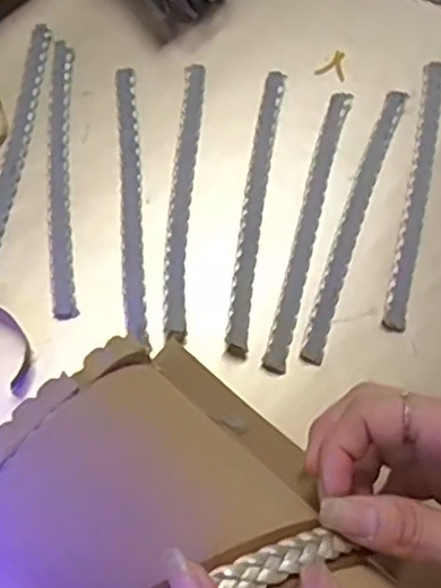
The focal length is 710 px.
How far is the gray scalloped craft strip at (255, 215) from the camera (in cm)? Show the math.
Edges: (274, 72), (234, 357)
Physical size ≈ 17.1 cm
Size in pixels = √((274 − 234)² + (357 − 72)²) = 288 px
Distance = focal length × physical size ÷ size in pixels = 710 × 17.1 ÷ 288 = 42.2 cm
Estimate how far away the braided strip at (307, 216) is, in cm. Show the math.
Edges: (342, 93), (271, 371)
Physical size ≈ 16.9 cm
Size in pixels = √((342 − 271)² + (371 − 93)²) = 287 px
Distance = focal length × physical size ÷ size in pixels = 710 × 16.9 ÷ 287 = 41.8 cm
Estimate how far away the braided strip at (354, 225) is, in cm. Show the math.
Edges: (395, 90), (306, 363)
Physical size ≈ 17.0 cm
Size in pixels = √((395 − 306)² + (363 − 90)²) = 287 px
Distance = focal length × physical size ÷ size in pixels = 710 × 17.0 ÷ 287 = 42.1 cm
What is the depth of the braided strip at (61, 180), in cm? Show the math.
Edges: (59, 40), (64, 321)
Physical size ≈ 17.0 cm
Size in pixels = √((64 − 59)² + (321 − 40)²) = 281 px
Distance = focal length × physical size ÷ size in pixels = 710 × 17.0 ÷ 281 = 43.0 cm
